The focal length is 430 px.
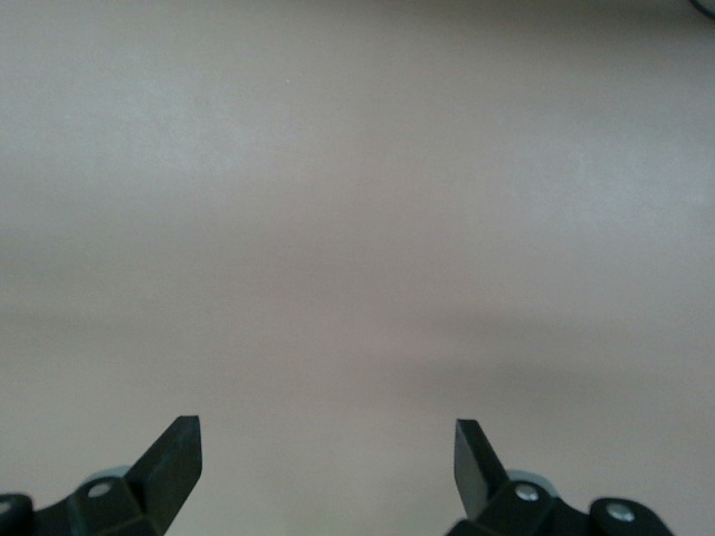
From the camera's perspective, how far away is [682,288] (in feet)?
2.03

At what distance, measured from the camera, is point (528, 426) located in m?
0.65

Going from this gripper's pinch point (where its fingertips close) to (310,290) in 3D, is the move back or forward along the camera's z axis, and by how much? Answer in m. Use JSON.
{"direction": "forward", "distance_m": 0.443}

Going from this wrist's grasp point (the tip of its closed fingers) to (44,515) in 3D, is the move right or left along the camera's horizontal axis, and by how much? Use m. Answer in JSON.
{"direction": "left", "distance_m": 0.066}

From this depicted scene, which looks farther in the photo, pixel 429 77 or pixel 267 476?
pixel 267 476

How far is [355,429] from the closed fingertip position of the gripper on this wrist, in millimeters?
509

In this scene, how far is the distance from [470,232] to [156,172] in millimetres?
433

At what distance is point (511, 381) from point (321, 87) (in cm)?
49.2

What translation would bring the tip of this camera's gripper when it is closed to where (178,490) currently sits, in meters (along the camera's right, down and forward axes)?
(-0.045, 0.008, -0.032)

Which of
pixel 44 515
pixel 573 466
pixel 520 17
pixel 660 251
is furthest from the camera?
pixel 573 466

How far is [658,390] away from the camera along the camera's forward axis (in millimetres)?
643

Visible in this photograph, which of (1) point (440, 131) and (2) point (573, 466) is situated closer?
(1) point (440, 131)

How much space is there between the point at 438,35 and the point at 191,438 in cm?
57.2

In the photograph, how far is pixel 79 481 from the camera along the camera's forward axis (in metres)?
0.64

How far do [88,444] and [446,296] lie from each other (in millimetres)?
568

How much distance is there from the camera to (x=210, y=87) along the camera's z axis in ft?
1.84

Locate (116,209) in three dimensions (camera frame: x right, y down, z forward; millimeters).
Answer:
(-330, -82, 582)

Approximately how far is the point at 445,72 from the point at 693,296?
48.0cm

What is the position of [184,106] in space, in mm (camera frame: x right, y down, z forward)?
(-230, -214, 563)

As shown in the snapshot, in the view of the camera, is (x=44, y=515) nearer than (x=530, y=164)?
Yes

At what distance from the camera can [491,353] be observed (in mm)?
628

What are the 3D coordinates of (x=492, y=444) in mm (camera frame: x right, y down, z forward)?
(199, 265, 650)

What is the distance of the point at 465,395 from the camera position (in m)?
0.64

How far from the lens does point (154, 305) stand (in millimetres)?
604

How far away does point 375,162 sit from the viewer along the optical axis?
581 mm

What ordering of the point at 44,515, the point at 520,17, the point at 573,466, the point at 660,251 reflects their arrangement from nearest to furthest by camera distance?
the point at 44,515 → the point at 520,17 → the point at 660,251 → the point at 573,466

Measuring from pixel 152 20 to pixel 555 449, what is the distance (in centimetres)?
82.5
